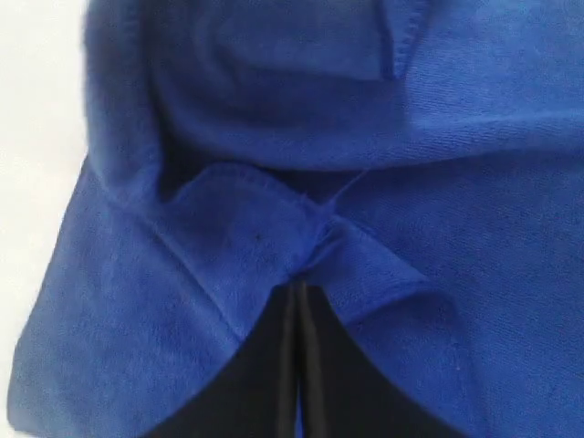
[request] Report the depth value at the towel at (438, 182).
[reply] 7.5 inches.
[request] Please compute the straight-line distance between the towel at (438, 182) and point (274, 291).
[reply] 4.3 inches.
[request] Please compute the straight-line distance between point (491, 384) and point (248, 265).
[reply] 4.2 inches.
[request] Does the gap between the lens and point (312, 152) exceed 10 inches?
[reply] No.
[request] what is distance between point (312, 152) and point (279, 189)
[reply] 0.9 inches.
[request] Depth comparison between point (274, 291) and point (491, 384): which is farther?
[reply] Point (491, 384).
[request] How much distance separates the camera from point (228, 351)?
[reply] 7.5 inches.
